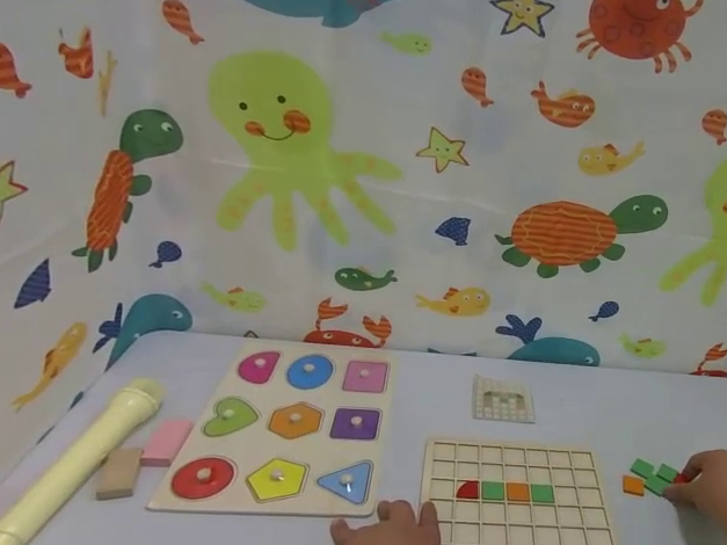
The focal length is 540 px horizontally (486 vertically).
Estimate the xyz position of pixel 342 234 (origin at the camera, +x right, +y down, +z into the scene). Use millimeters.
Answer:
(-24, -56, 772)

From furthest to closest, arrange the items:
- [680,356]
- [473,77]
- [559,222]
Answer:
[680,356] > [559,222] > [473,77]

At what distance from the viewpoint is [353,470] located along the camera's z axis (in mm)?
642

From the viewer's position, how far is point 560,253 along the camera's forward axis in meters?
0.721

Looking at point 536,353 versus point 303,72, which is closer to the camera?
point 303,72

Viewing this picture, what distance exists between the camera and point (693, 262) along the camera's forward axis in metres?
0.694

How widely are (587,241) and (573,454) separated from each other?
319 millimetres

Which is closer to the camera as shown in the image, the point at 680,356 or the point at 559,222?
the point at 559,222

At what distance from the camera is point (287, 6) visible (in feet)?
2.084

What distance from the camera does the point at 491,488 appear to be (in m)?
0.606

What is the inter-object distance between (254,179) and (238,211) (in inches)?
2.28

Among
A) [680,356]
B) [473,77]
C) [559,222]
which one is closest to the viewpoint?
[473,77]

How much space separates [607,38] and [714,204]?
0.918 feet

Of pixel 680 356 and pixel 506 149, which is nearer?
pixel 506 149

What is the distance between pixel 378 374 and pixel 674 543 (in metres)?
0.449

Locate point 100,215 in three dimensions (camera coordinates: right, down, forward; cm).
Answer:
(-26.1, -6.4, 66.4)

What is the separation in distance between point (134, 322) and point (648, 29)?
30.69 inches

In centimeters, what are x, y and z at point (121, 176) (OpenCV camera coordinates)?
(-26.2, -11.9, 72.2)

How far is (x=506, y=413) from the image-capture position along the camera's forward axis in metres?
0.731

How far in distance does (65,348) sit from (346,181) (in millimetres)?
365

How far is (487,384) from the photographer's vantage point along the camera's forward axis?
774mm

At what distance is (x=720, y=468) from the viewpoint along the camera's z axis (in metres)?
0.530

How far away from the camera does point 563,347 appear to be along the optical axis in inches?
31.99
